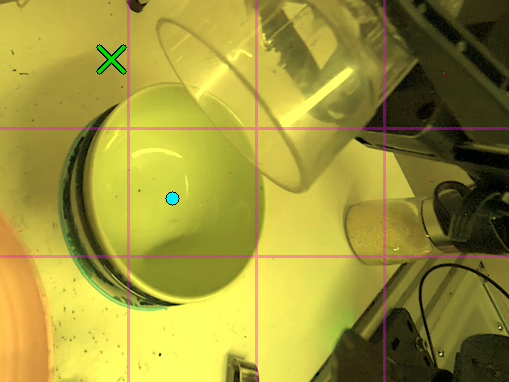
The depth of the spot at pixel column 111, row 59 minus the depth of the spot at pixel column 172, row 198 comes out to 4.2 cm.
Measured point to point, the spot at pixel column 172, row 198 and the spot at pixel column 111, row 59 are 13.3 cm apart.
